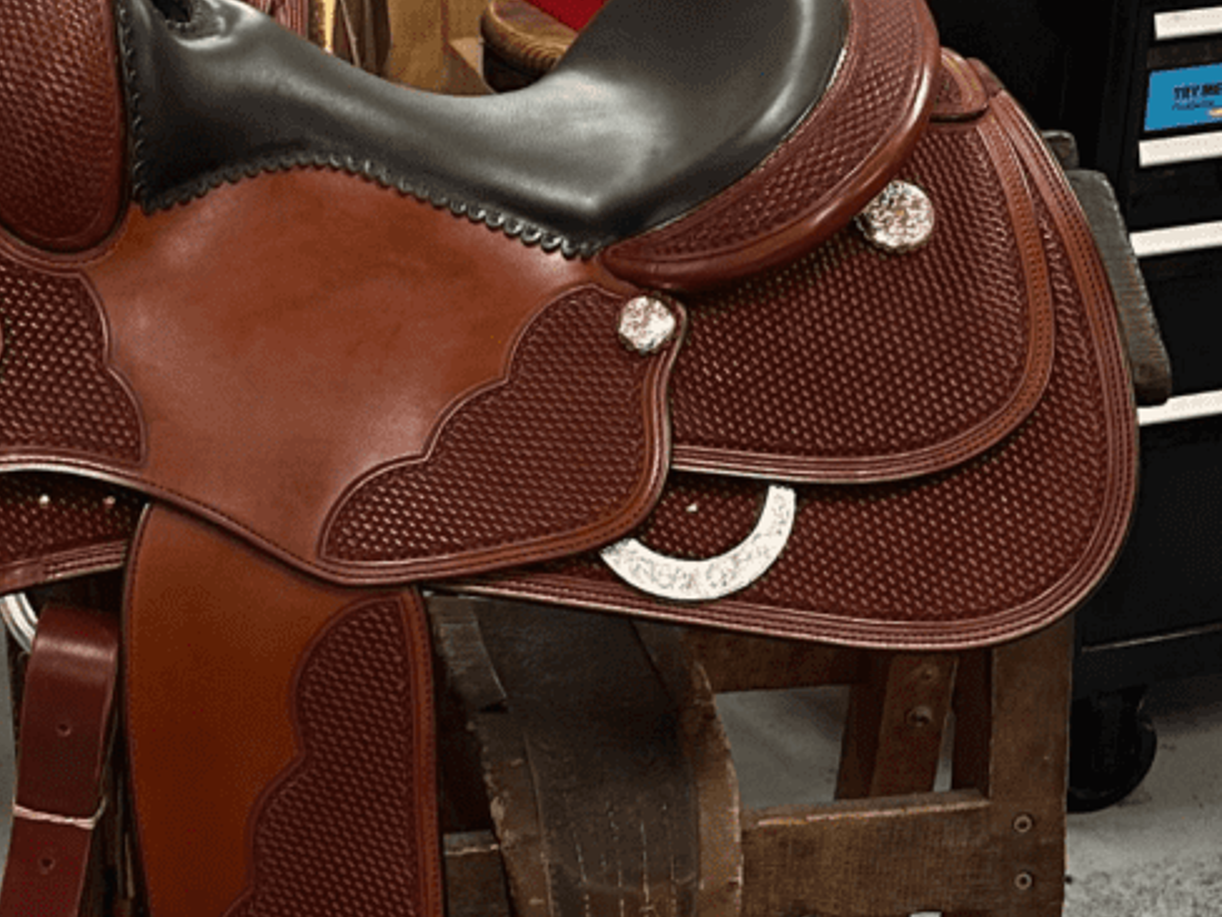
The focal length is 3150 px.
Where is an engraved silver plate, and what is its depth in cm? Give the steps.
Position in the image: (709, 567)
Edge pixels: (624, 582), (792, 529)
Span in the image = √((792 - 624)² + (582 - 529)²) = 176 px
Actual span ≈ 8.7 cm
Depth = focal length · actual span / span in the image = 3150 · 8.7 / 176 = 155.7 cm
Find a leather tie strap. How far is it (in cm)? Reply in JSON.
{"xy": [51, 838], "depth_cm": 157.2}
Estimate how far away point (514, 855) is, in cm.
166.3
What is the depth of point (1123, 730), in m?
2.518
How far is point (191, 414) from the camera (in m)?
1.538
